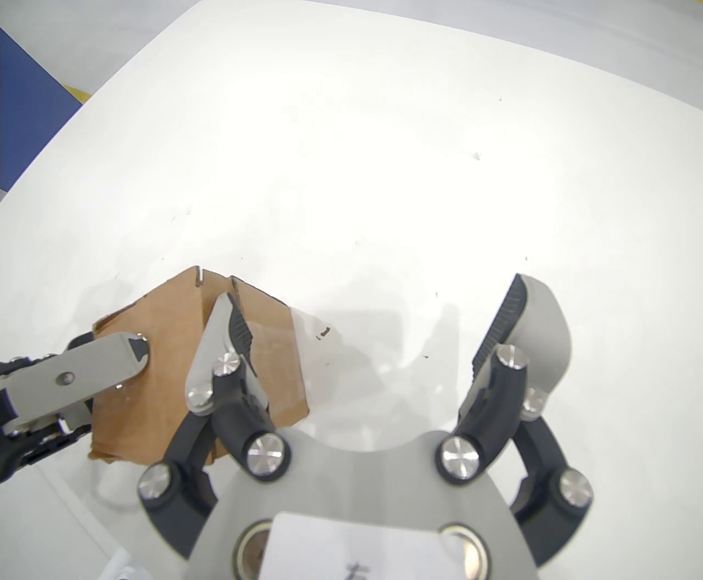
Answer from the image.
Please report the distance between the lens and the spot at pixel <289, 166>. (in mm) Digits only.
262
Please report the distance between the lens and the spot at pixel <535, 314>. (in mm) Digits only.
77
Please report the distance between the lens and the spot at pixel <604, 99>. (in mm) Digits only.
256
Please report the distance between the lens and the spot at pixel <647, 67>. (in mm) Digits only.
1128
Please report the distance between the lens and the spot at pixel <210, 414>. (in mm) Digits only.
77
Please report the distance between the lens and the spot at pixel <137, 142>. (in mm) Digits only.
298
What's the distance to the spot at pixel <157, 439> from the camera position, in mm? Digits only.
107
Give the 3D distance separating the spot at pixel <604, 99> and the spot at pixel <157, 439>. (in mm) Digits only.
442
